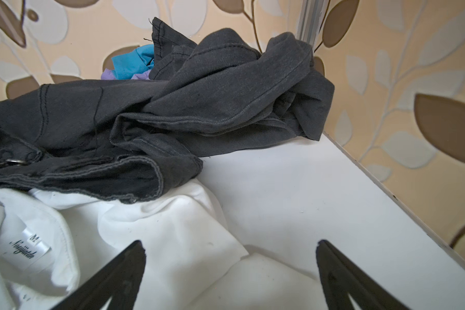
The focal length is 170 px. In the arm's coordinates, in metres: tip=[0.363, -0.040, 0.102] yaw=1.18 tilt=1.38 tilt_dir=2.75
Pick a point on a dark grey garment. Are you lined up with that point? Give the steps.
Dark grey garment: pixel (192, 101)
Spot straight below the gripper: (228, 305)
Gap right in the picture ~ -0.036 m
Gap up in the picture ~ 0.121 m
Picture right, in the arm's axes = (cos(yaw), sin(yaw)) = (cos(1.18), sin(1.18)) = (0.381, 0.925)
Picture up, in the arm's axes = (-sin(yaw), cos(yaw)) = (-0.925, 0.381)
Move = gap right * picture right + gap up * picture up = -0.036 * (0.381, 0.925) + 0.121 * (-0.925, 0.381) = (-0.126, 0.013) m
New position = tip + move = (0.363, -0.040) + (-0.126, 0.013) = (0.237, -0.027) m
Distance to move = sqrt((-0.126)**2 + 0.013**2) = 0.127 m
Lined up (within 0.02 m)? 0.127 >= 0.02, so no
